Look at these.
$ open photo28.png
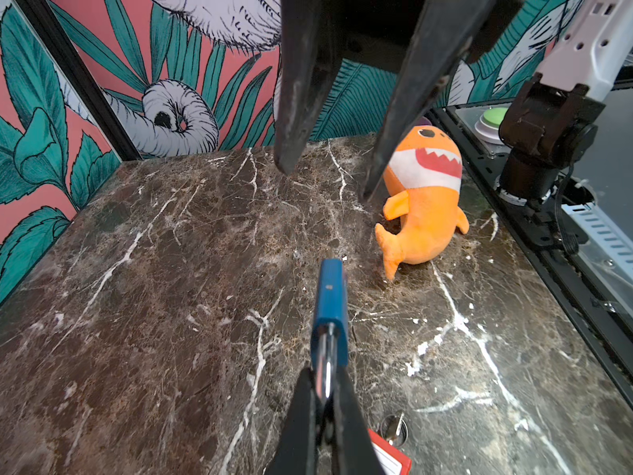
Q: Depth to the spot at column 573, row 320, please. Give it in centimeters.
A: 27.6
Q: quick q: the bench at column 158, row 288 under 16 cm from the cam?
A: No.
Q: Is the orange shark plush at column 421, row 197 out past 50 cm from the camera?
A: No.
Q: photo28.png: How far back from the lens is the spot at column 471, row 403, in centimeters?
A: 24.2
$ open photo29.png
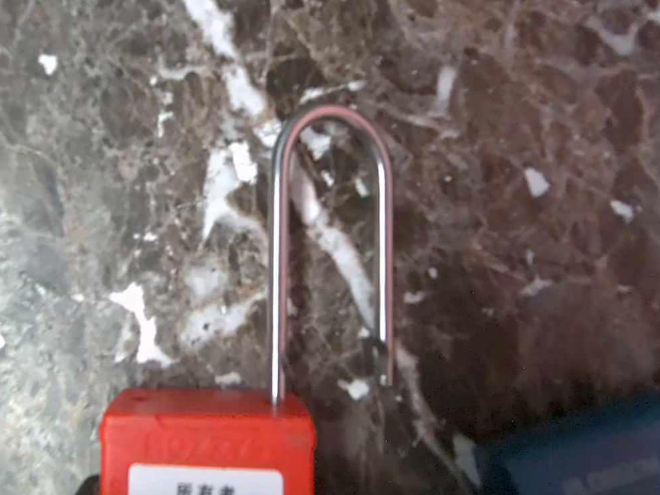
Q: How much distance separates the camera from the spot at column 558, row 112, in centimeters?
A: 12.2
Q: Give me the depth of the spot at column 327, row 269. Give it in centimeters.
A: 10.7
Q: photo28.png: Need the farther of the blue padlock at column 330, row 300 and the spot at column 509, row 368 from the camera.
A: spot at column 509, row 368
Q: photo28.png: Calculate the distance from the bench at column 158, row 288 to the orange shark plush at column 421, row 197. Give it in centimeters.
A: 36.8
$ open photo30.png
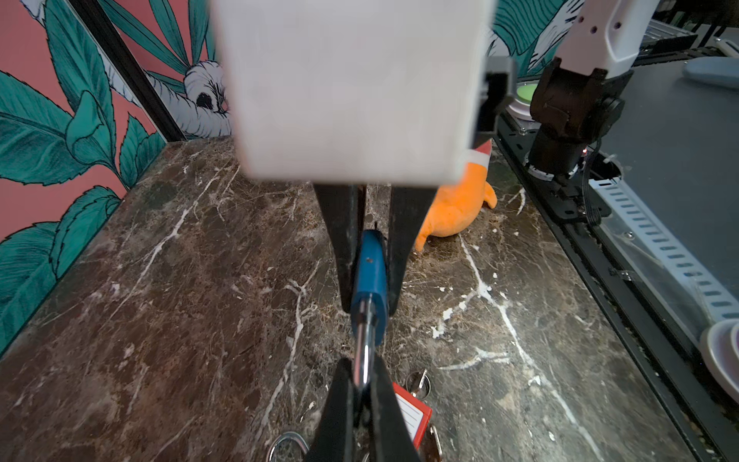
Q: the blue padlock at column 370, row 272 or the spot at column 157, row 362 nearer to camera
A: blue padlock at column 370, row 272
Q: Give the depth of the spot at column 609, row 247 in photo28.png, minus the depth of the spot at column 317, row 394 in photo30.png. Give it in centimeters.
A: 6.5
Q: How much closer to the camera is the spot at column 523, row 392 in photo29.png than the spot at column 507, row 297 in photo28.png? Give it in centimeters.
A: 18.3
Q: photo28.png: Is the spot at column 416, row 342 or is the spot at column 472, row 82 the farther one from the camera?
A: spot at column 472, row 82
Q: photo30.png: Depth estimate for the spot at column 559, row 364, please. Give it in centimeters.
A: 24.9
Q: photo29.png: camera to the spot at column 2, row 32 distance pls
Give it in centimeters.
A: 8.8
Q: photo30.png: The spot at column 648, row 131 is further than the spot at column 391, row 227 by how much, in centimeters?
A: 33.4
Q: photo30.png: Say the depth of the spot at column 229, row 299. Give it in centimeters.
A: 33.5
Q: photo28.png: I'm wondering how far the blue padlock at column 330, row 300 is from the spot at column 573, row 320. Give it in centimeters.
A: 32.4
